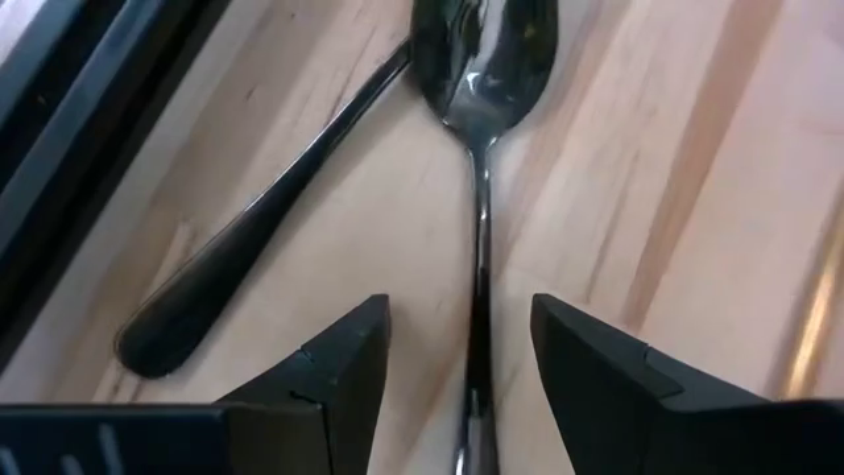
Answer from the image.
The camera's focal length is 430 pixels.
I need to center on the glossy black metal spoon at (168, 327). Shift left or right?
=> Left
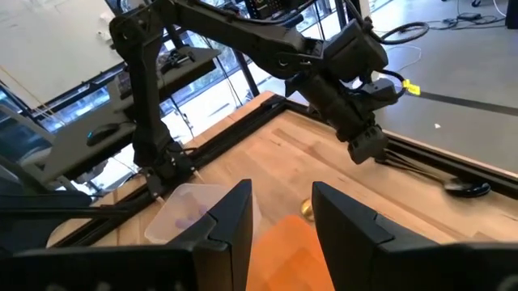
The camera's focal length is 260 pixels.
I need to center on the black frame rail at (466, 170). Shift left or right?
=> Right
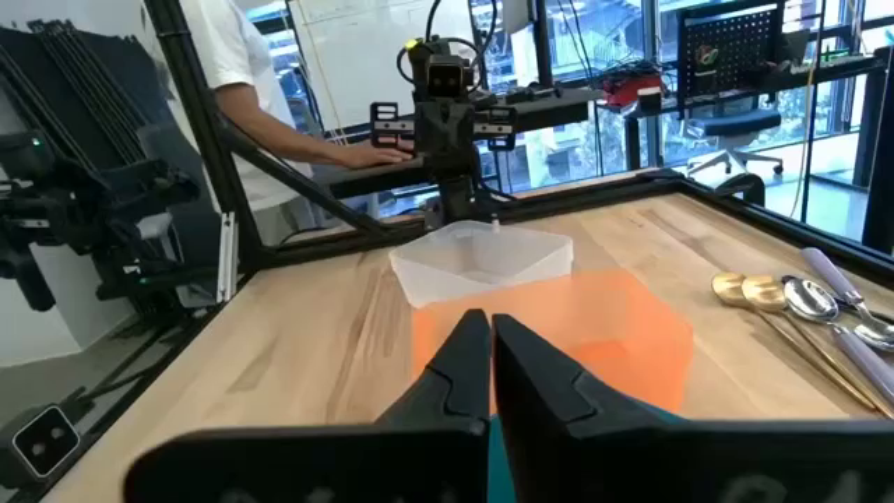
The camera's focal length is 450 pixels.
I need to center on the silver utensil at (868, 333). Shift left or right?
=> Right
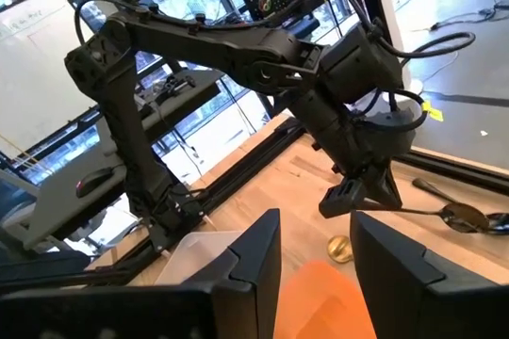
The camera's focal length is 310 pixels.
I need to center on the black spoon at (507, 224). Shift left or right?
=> Right
